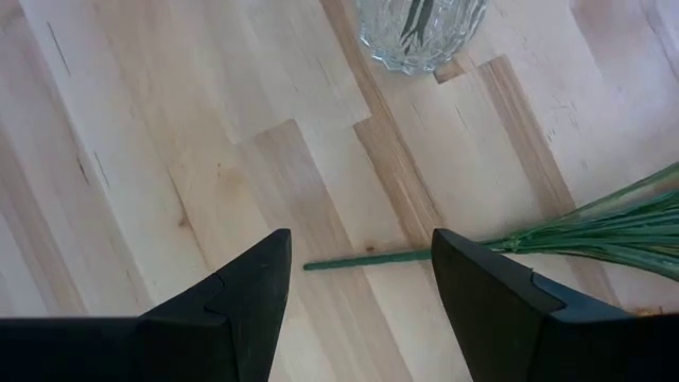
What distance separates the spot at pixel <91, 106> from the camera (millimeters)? 224 millimeters.
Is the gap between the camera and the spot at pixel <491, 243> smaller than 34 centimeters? Yes.
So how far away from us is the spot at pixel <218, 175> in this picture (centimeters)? 21.9 centimeters.
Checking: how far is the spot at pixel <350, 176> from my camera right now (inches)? 8.4 inches.
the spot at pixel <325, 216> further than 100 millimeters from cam Yes.
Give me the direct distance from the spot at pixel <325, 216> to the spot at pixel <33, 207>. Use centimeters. 19.7 centimeters.
